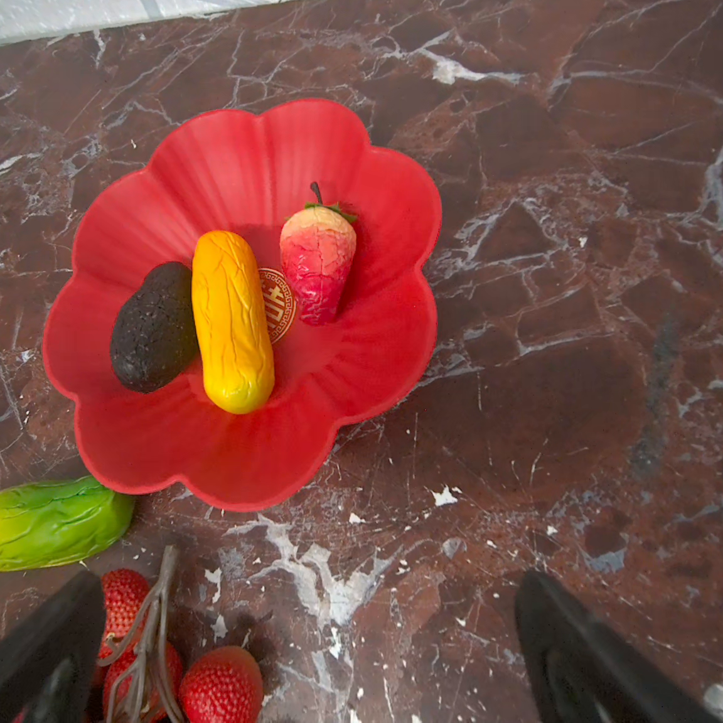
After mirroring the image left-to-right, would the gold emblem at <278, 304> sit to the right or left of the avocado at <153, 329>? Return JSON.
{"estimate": "left"}
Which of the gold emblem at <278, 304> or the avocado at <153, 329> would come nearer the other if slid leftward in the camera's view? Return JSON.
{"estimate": "the gold emblem"}
